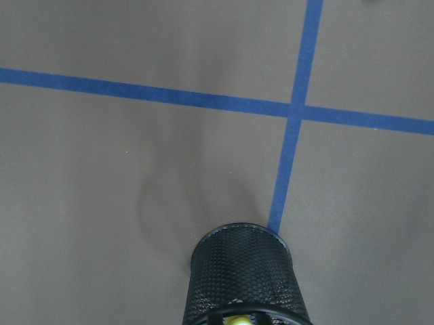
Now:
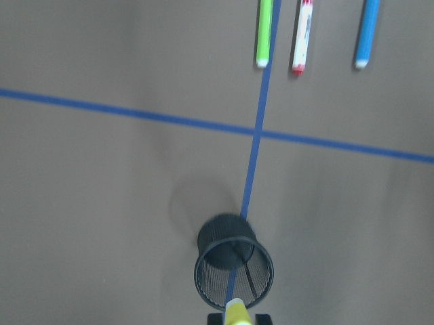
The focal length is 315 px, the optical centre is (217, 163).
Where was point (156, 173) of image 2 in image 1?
[121, 217]
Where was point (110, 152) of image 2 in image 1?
[42, 186]
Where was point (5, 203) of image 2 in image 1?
out of view
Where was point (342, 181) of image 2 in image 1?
[432, 226]
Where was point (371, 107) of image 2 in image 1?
out of view
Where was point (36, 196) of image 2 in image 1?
out of view
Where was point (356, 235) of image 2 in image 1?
out of view
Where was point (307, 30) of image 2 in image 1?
out of view
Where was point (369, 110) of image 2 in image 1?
out of view
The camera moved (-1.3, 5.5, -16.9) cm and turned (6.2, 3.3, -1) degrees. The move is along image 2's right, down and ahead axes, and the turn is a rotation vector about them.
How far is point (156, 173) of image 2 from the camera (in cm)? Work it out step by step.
In image 1: (121, 217)
Lens distortion: small
Without the rotation = (121, 217) rotated by (-6.2, -3.3, 1) degrees = (97, 252)
Disparity in y = 252 - 173 = 79 px
Pixels from centre = 252 - 163 = 89 px
Depth = (focal length * move down - pixels from centre * move ahead) / disparity = (315 * 5.5 - 89 * (-16.9)) / 79 = (1732.5 - (-1504.1)) / 79 = 3236.6 / 79 = 41.0 cm
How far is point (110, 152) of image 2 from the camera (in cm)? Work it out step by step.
In image 1: (42, 186)
Lens distortion: small
Without the rotation = (42, 186) rotated by (-6.2, -3.3, 1) degrees = (14, 219)
Disparity in x = 14 - 110 = -96 px
Pixels from centre = 14 - 217 = -203 px
Depth = (focal length * move right - pixels from centre * move ahead) / disparity = (315 * (-1.3) - (-203) * (-16.9)) / (-96) = (-409.5 - 3430.7) / (-96) = -3840.2 / (-96) = 40.0 cm
